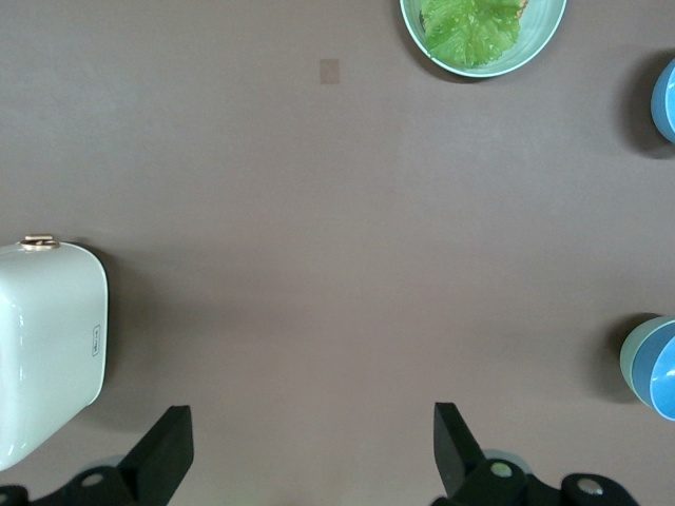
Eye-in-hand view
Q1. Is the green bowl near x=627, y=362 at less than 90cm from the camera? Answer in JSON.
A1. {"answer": true}

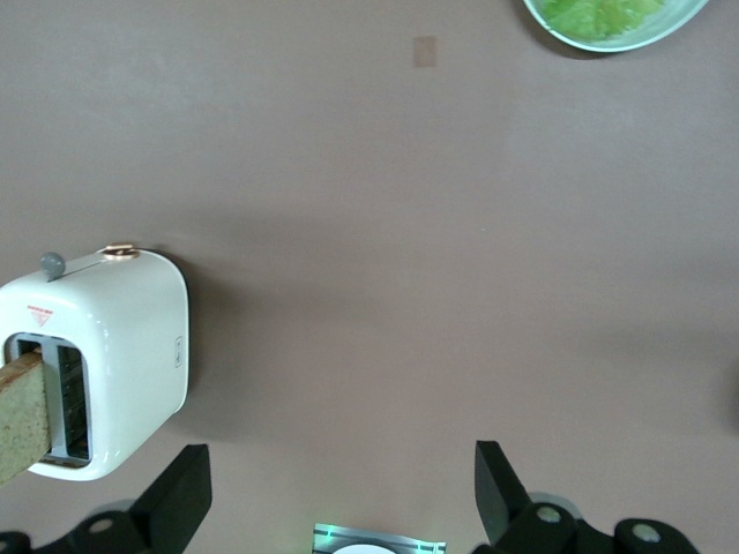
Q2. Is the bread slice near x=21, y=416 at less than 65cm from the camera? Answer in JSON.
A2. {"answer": true}

